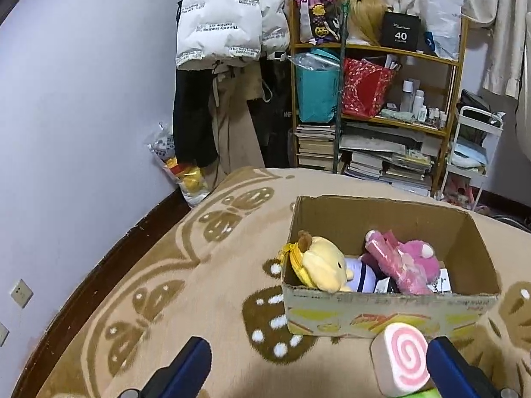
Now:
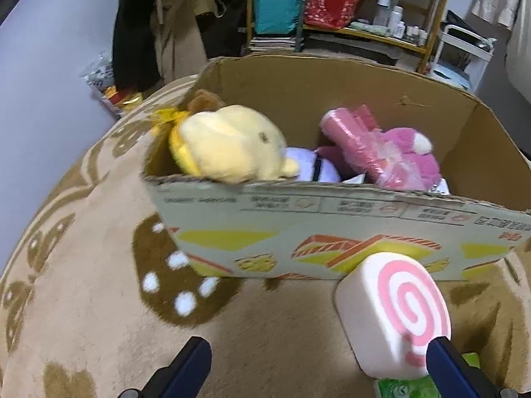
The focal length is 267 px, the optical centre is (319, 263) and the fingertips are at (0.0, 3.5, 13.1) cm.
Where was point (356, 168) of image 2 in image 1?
[385, 273]
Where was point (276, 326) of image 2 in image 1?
[336, 364]
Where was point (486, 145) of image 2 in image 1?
[470, 247]
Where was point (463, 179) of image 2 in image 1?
[458, 269]
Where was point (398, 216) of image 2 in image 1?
[404, 304]
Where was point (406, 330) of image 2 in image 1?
[405, 368]
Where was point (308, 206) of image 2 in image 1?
[361, 301]
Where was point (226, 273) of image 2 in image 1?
[309, 333]
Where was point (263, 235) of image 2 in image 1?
[336, 313]
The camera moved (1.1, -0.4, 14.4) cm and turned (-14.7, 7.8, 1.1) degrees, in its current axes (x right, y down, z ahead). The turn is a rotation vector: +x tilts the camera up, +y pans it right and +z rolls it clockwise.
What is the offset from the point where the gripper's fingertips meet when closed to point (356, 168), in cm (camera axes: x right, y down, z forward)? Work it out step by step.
Same point in image 1: (385, 273)
Lens distortion: too large to triangulate
Depth ≈ 18.3 cm
Right of the camera ≈ 2.7 cm
Down from the camera ≈ -6.9 cm
From the fingertips = (right, down, depth) - fingertips = (2.7, -6.9, 18.3) - (0.0, 3.5, 13.1) = (2.7, -10.4, 5.2) cm
Between the fingers? no
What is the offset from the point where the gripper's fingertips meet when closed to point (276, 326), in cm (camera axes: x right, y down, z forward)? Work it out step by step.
Same point in image 1: (336, 364)
Lens distortion: too large to triangulate
Depth ≈ 18.5 cm
Right of the camera = (x - centre x) * depth / focal length = (276 - 319) * 18.5 / 267 = -3.0 cm
Down from the camera = (y - centre y) * depth / focal length = (326 - 263) * 18.5 / 267 = 4.4 cm
From the fingertips = (right, down, depth) - fingertips = (-3.0, 4.4, 18.5) - (0.0, 3.5, 13.1) = (-3.0, 0.9, 5.4) cm
Between the fingers? no
